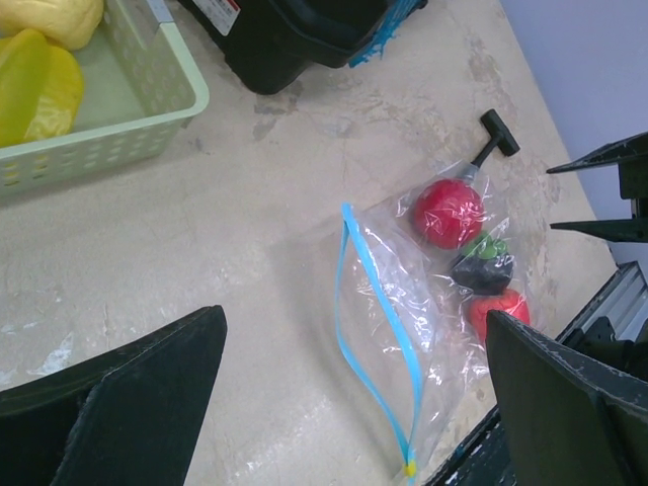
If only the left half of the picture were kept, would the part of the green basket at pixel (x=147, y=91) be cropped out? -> No.
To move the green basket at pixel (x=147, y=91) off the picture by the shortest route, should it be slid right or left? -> Left.
